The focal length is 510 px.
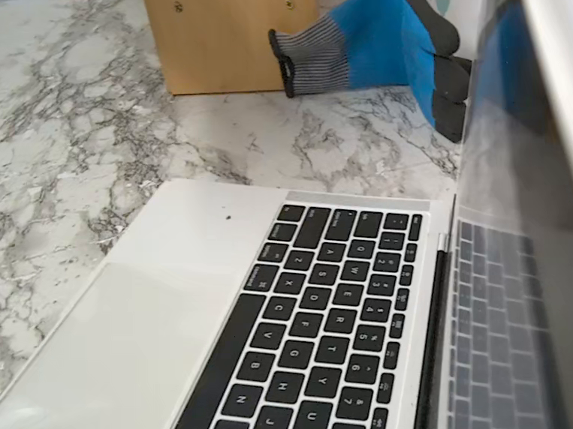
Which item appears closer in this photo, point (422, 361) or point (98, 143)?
point (422, 361)

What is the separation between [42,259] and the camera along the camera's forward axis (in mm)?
377

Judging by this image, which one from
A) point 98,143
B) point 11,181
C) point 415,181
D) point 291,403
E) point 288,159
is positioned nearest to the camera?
point 291,403

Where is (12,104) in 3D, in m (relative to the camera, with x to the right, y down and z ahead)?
(-0.237, -0.091, 0.560)

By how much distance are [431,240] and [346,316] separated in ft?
0.262

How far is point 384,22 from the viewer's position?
1.498 ft

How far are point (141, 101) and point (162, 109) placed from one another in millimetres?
29

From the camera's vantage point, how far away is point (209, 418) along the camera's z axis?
0.848 feet

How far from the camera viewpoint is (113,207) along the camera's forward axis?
41.2 cm

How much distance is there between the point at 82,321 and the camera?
32.8 centimetres

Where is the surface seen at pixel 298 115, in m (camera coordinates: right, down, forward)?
(0.016, -0.084, 0.482)

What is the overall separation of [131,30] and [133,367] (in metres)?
0.474

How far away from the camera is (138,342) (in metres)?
0.308

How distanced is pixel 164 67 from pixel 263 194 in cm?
20.1

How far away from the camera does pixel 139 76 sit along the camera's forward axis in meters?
0.579

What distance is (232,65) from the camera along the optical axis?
1.724 ft

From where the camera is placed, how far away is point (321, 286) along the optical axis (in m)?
0.309

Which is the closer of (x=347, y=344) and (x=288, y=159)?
(x=347, y=344)

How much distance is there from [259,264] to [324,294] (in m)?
0.051

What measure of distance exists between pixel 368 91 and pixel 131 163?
0.710ft

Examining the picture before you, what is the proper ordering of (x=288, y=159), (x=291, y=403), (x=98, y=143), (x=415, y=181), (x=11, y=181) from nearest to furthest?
1. (x=291, y=403)
2. (x=415, y=181)
3. (x=288, y=159)
4. (x=11, y=181)
5. (x=98, y=143)

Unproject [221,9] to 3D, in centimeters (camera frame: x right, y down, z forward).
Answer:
(-5.0, -17.2, 50.6)

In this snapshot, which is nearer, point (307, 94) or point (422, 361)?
point (422, 361)
